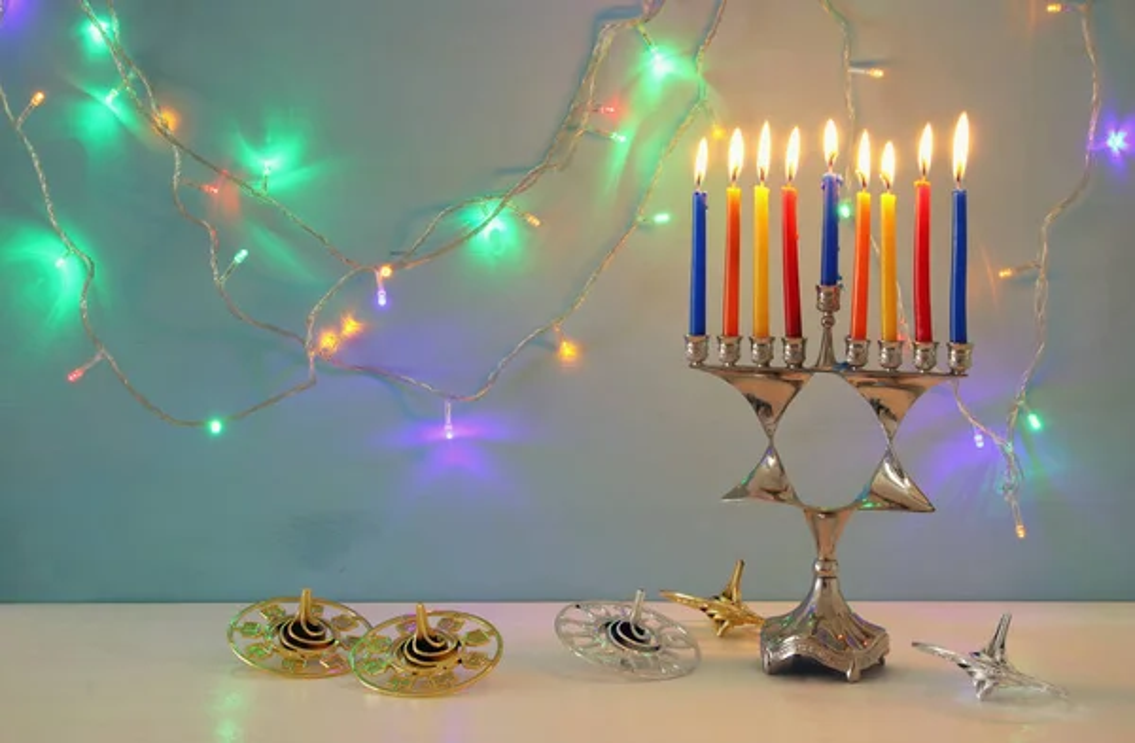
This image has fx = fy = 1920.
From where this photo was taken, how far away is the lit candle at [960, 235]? Maybe 1.10 m.
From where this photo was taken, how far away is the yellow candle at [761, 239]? Maybe 1.11 m.
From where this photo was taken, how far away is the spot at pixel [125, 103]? Maybe 1.28 m.
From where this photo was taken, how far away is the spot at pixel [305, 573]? Maybe 1.30 m.
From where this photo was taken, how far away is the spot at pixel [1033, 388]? Maybe 1.31 m.
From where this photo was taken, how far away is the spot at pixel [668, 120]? Maybe 1.30 m.
